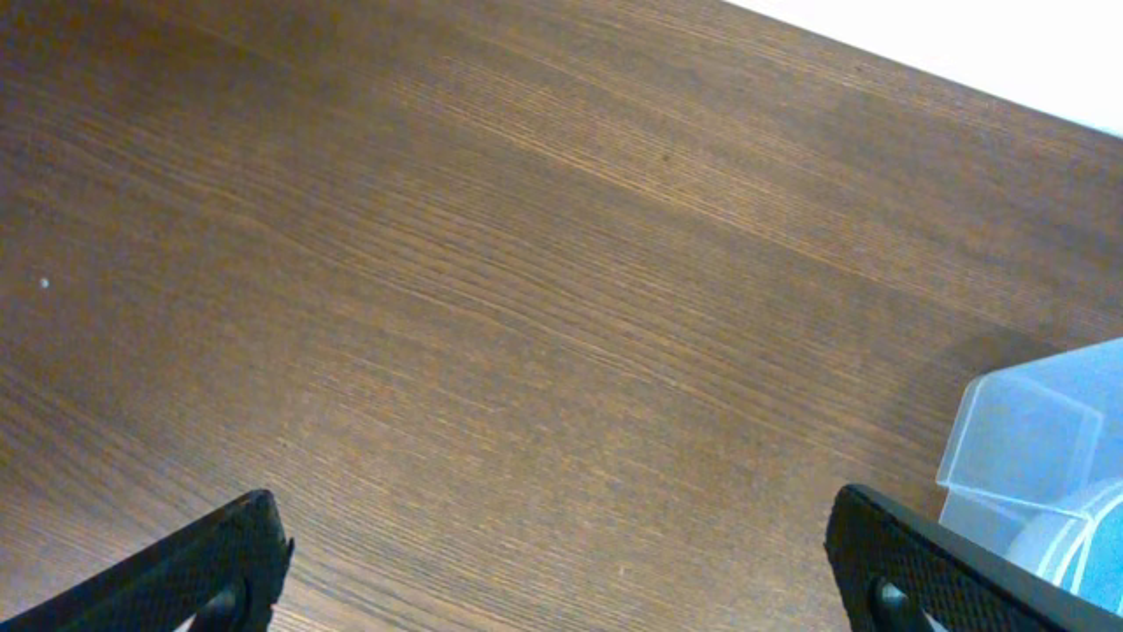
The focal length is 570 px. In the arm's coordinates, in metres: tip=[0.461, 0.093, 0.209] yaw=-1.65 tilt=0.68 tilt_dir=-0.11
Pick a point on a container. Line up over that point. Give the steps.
Container: pixel (1030, 467)
Where the gripper would land: (551, 471)
Error right in the image ≈ 0.259 m
Error up in the image ≈ 0.002 m
Image right, in the arm's axes = (cos(yaw), sin(yaw)) = (cos(-1.65), sin(-1.65)) = (-0.079, -0.997)
Image up, in the arm's axes = (-sin(yaw), cos(yaw)) = (0.997, -0.079)
Move = error right × image right + error up × image up = 0.259 × (-0.079, -0.997) + 0.002 × (0.997, -0.079) = (-0.018, -0.258) m
Goal = tip + move = (0.461, 0.093) + (-0.018, -0.258) = (0.443, -0.165) m
Length of the move = √((-0.018)² + (-0.258)²) = 0.259 m
Lined up already (within 0.02 m)? 0.259 ≥ 0.02, so no
